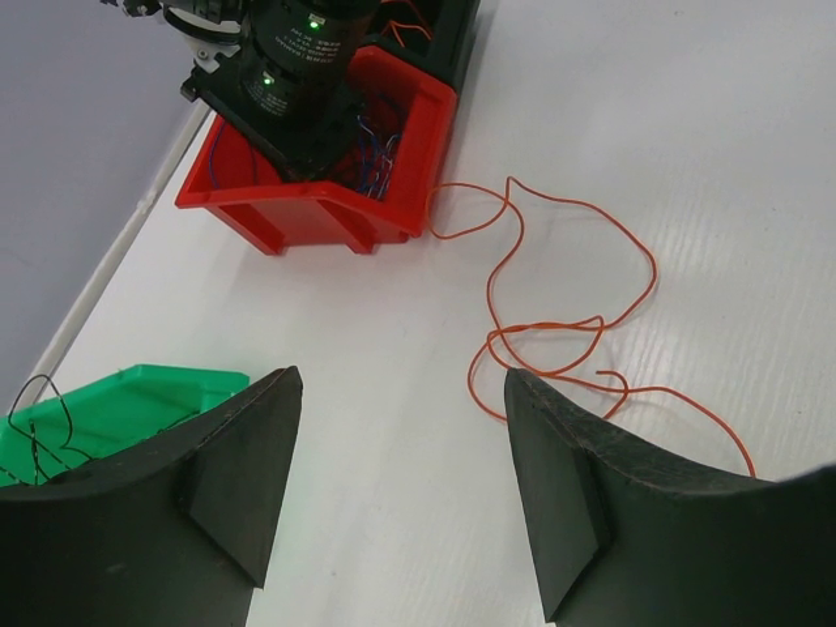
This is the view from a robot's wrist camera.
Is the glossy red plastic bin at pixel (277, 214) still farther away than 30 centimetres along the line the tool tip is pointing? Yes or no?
No.

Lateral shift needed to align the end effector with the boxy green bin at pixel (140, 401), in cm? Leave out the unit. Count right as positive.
-18.3

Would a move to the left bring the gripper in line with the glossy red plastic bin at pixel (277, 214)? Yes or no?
Yes.

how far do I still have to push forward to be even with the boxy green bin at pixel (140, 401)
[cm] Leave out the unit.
9.2

